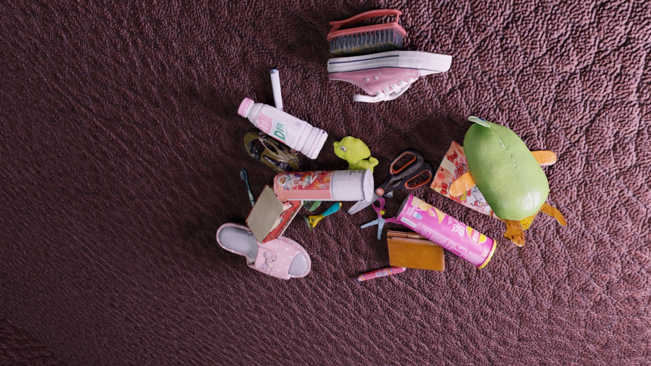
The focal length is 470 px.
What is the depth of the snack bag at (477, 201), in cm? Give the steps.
Edges: (431, 181), (533, 221)
Real size across the line of sight ≈ 21.7 cm
Size in pixels = sqrt((533 - 431)^2 + (221 - 181)^2) = 110 px
Distance from the camera = focal length * real size / size in pixels = 470 * 21.7 / 110 = 92.7 cm
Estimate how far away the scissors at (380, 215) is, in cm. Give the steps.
Edges: (382, 197), (362, 228)
Real size across the line of sight ≈ 8.7 cm
Size in pixels = sqrt((382 - 362)^2 + (228 - 197)^2) = 37 px
Distance from the camera = focal length * real size / size in pixels = 470 * 8.7 / 37 = 110.5 cm
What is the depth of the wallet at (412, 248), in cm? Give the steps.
Edges: (387, 247), (444, 253)
Real size across the line of sight ≈ 13.2 cm
Size in pixels = sqrt((444 - 387)^2 + (253 - 247)^2) = 57 px
Distance from the camera = focal length * real size / size in pixels = 470 * 13.2 / 57 = 108.8 cm
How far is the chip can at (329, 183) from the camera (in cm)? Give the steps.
Edges: (273, 187), (373, 185)
Real size across the line of sight ≈ 22.2 cm
Size in pixels = sqrt((373 - 273)^2 + (187 - 185)^2) = 100 px
Distance from the camera = focal length * real size / size in pixels = 470 * 22.2 / 100 = 104.3 cm
